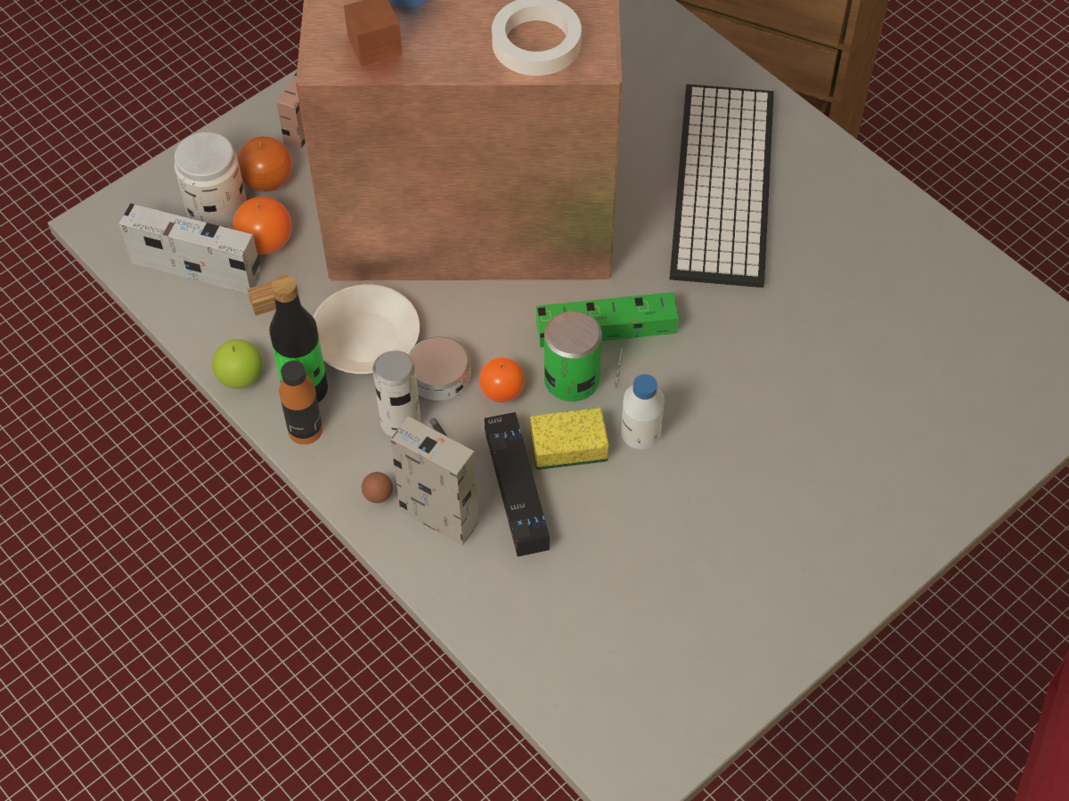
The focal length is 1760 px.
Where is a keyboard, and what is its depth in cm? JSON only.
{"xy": [722, 187], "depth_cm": 251.4}
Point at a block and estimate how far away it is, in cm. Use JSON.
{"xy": [372, 30], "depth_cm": 209.3}
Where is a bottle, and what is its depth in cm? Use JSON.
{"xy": [642, 413], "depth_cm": 222.4}
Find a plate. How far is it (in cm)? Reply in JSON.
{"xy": [364, 327], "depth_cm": 239.5}
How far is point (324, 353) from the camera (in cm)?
235.3
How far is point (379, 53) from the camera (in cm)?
212.8
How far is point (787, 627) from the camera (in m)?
2.153
